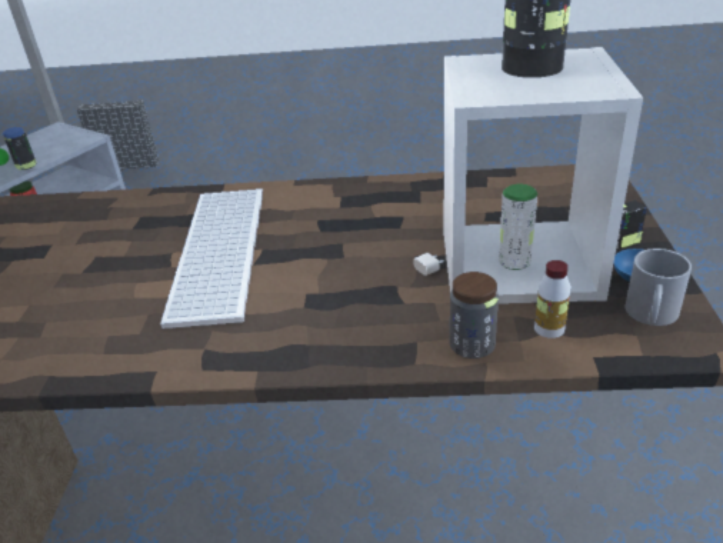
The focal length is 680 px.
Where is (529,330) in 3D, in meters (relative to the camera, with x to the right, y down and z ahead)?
(0.251, 0.089, 1.020)

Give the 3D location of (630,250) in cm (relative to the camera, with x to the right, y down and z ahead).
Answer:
(44.3, -3.4, 112.9)

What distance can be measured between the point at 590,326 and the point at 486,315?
19.6cm

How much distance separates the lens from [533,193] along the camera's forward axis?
1.054 meters

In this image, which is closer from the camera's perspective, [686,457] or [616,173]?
[616,173]

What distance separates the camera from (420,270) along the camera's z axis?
3.808 feet

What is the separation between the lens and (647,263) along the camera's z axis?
40.78 inches

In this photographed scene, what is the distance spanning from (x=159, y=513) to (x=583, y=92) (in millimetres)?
1574

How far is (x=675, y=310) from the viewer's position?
999 mm

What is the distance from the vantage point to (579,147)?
1145mm

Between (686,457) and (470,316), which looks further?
(686,457)

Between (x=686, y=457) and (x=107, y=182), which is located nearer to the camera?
(x=686, y=457)

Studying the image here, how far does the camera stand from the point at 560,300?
3.166ft

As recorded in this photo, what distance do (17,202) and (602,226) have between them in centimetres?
121.0

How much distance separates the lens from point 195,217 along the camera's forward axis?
4.430 ft

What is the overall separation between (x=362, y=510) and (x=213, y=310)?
978 mm

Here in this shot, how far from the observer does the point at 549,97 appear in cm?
90.9
